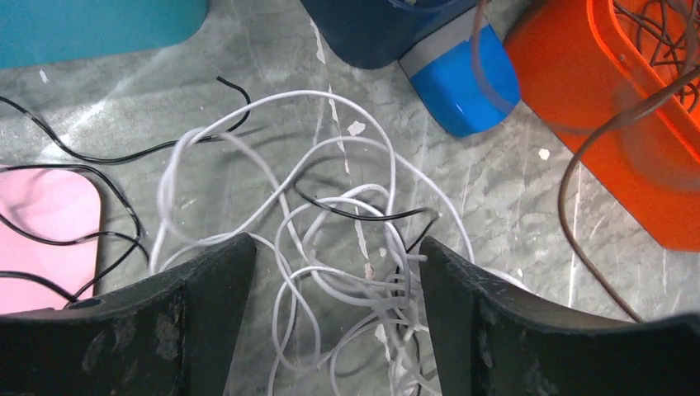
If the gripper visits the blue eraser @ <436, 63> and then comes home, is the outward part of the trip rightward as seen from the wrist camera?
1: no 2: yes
2
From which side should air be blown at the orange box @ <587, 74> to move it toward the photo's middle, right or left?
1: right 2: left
1
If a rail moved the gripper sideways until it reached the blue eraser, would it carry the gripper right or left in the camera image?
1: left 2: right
2
